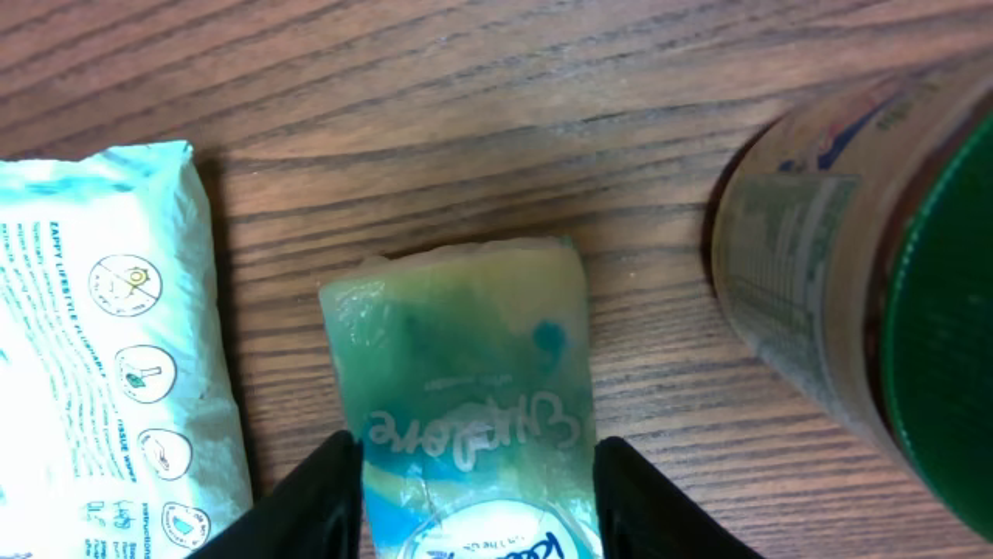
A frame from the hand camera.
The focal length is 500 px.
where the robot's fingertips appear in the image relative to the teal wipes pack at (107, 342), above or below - Below.
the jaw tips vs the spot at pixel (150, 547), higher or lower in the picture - Higher.
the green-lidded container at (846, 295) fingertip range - 6.4 cm.
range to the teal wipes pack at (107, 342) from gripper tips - 8.2 cm.
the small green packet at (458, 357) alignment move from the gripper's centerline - Left: 0.6 cm / up: 1.7 cm.
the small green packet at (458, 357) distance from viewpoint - 9.7 cm.
